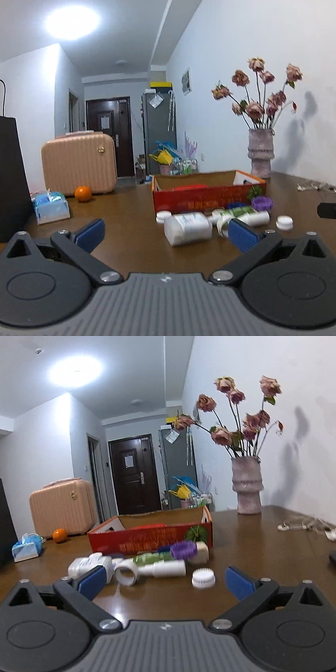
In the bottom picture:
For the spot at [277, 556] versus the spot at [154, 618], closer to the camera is the spot at [154, 618].
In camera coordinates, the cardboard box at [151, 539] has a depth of 475 mm.
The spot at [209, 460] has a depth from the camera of 2320 mm.
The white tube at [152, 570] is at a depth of 355 mm.
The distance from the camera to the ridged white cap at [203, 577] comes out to 307 mm.
